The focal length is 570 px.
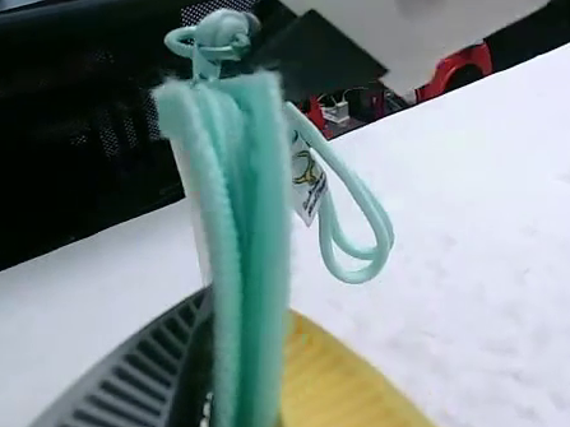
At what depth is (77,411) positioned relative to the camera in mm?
95

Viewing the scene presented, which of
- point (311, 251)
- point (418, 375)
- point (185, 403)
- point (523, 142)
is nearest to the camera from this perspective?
point (185, 403)

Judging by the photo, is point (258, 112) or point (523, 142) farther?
point (523, 142)

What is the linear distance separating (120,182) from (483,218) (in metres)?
0.388

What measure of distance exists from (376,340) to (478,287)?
0.260 feet

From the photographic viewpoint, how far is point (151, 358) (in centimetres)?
10.9

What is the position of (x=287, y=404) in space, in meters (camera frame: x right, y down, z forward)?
(0.000, 0.034, 0.105)

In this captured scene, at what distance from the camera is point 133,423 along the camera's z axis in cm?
9.3

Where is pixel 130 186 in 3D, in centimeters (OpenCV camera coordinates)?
(-17.4, -3.0, 64.3)

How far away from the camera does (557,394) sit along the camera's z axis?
1.000 feet

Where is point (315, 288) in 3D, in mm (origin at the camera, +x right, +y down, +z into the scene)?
(21, 51, 395)

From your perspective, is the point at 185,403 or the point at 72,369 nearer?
the point at 185,403

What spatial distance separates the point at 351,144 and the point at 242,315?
46.1cm

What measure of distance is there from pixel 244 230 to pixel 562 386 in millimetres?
263

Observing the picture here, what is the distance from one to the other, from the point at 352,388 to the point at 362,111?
1.746m

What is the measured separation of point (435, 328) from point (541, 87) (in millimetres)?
362

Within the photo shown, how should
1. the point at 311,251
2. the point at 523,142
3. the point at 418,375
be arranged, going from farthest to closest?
1. the point at 523,142
2. the point at 311,251
3. the point at 418,375

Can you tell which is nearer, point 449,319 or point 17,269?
point 449,319

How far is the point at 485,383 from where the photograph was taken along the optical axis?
31.6 centimetres

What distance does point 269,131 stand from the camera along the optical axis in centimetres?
11.1

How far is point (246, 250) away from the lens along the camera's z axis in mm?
112

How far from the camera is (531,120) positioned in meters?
0.545

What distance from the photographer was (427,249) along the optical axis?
16.28 inches
